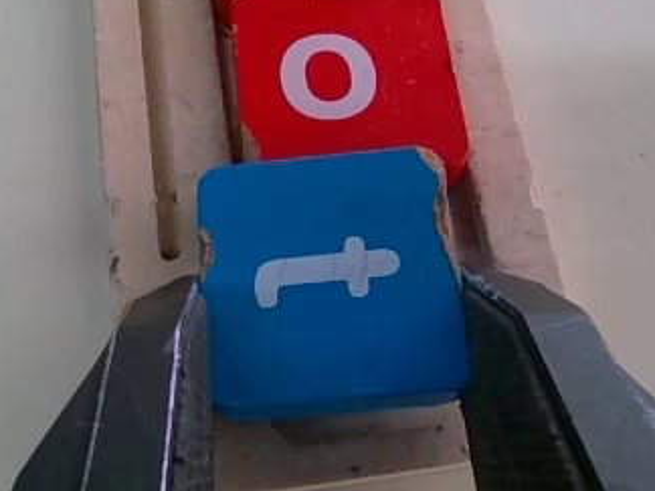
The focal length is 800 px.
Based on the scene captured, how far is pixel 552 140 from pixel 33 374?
0.084 metres

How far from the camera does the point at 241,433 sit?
0.336ft

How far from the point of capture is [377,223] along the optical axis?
0.097m

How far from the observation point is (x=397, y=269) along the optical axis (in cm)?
9.4

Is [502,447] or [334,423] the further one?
[334,423]

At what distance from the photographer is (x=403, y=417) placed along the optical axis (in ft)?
0.344

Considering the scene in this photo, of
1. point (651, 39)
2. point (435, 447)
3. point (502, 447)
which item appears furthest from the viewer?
point (651, 39)

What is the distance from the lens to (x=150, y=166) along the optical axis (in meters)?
0.115

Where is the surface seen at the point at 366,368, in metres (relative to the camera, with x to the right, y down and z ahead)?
(0.004, 0.014, 0.090)

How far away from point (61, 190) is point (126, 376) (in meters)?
0.053

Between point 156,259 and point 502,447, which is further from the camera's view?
point 156,259

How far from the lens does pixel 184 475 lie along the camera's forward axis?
0.213 feet

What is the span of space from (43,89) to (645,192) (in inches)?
3.70

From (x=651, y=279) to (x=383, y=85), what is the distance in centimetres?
4.8

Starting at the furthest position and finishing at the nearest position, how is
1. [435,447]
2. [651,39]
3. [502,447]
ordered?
[651,39] → [435,447] → [502,447]

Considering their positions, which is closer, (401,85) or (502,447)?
(502,447)

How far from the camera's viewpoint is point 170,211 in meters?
0.113

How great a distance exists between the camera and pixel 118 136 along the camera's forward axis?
0.116 meters

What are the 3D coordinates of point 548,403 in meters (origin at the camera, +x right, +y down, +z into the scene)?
(0.019, 0.013, 0.069)

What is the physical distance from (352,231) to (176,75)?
1.68 inches

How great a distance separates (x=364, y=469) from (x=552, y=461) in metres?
0.039

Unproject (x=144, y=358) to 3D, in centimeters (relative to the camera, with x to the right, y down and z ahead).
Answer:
(-1.8, 1.1, 7.6)

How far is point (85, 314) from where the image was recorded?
0.361 ft
